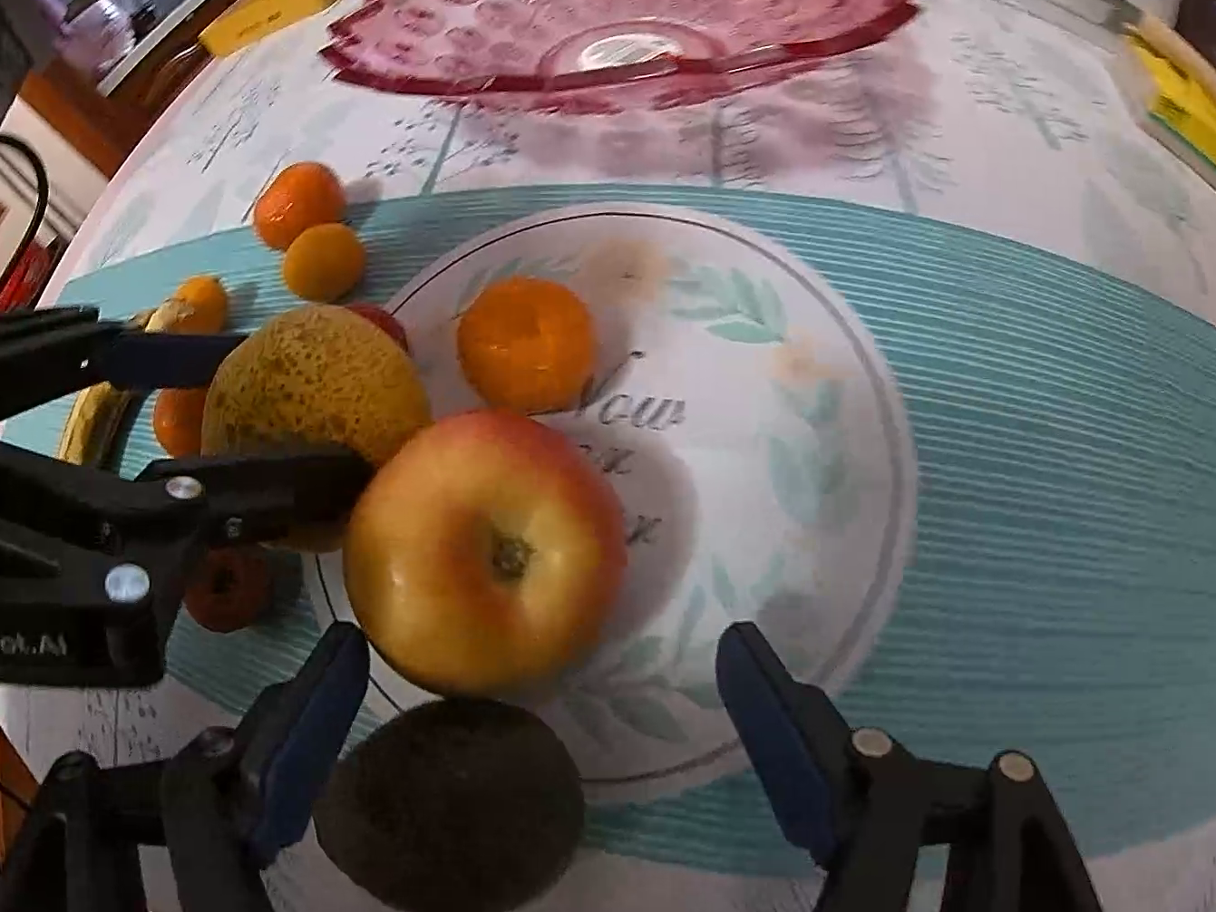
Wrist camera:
To grasp the apple at 487,541, the gripper must open about 5.9 centimetres.
The scene depth at the banana at 99,410 is 21.3 centimetres.
The distance between the lens and the dark brown round fruit at 457,810 is 9.5 centimetres.
